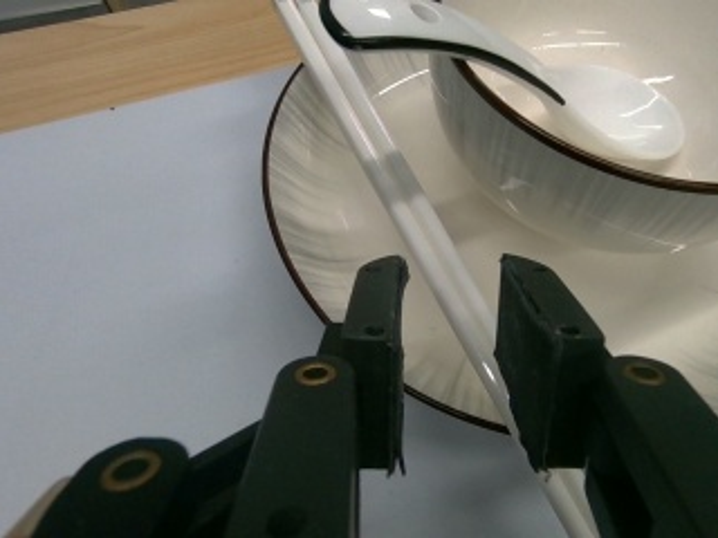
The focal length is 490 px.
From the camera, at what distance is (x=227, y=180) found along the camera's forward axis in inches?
7.41

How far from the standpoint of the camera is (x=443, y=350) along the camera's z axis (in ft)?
0.442

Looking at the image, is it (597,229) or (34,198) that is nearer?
(597,229)

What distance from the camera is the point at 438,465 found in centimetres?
13.7

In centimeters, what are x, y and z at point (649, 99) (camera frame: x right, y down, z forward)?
(9.7, -5.6, 15.3)

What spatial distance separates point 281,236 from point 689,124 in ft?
0.445

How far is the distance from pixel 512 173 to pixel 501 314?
0.127ft

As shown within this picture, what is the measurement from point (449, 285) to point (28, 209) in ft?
0.533

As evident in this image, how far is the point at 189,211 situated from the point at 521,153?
0.124m

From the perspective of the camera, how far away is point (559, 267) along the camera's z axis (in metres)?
0.155

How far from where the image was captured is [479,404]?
0.099m

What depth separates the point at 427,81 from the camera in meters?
0.185

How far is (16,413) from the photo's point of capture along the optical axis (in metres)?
0.151

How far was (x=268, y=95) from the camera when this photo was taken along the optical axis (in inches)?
8.21

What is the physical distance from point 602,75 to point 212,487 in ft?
0.537

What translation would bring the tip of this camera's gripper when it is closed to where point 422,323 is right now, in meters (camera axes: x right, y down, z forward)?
(-0.001, 0.008, 0.028)

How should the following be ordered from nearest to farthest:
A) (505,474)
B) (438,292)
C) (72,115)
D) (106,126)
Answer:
(438,292), (505,474), (106,126), (72,115)

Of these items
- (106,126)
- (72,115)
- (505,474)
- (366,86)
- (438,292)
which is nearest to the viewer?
(438,292)

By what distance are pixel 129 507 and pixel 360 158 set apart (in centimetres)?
10.0

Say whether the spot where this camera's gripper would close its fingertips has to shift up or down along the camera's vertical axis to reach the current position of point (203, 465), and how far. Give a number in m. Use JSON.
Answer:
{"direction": "down", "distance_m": 0.018}

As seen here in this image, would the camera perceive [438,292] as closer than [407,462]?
Yes

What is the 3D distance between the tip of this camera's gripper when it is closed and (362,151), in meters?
0.049

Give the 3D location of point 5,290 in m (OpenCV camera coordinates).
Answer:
(-0.116, 0.007, 0.171)

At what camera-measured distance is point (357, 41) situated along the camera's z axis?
94 mm

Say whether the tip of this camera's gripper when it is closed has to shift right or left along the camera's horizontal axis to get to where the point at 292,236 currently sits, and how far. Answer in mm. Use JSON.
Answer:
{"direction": "left", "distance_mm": 39}

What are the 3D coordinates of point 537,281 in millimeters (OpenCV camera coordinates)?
(33, 2, 88)

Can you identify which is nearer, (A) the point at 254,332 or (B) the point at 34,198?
(A) the point at 254,332
